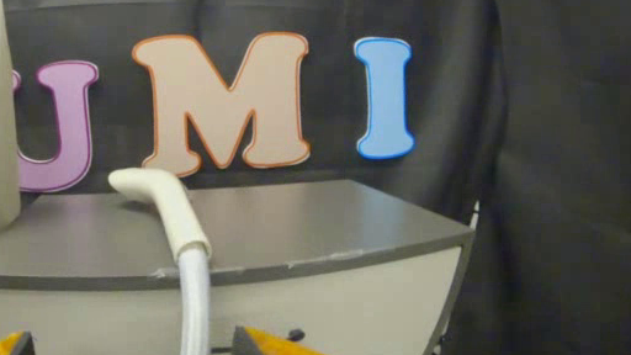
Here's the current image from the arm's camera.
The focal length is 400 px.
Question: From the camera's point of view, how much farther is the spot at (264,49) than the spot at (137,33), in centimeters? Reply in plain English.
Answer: The spot at (264,49) is farther by 10.5 cm.

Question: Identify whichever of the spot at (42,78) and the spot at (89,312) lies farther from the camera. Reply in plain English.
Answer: The more distant is the spot at (42,78).

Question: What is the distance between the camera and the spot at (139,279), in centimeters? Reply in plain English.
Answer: 28.6 cm, roughly.

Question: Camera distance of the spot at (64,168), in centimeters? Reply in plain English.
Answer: I'd say 64.1 cm.

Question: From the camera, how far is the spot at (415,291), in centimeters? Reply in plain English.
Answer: That's 42.4 cm.

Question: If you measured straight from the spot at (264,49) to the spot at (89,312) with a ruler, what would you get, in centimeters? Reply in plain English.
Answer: Approximately 63.1 cm.

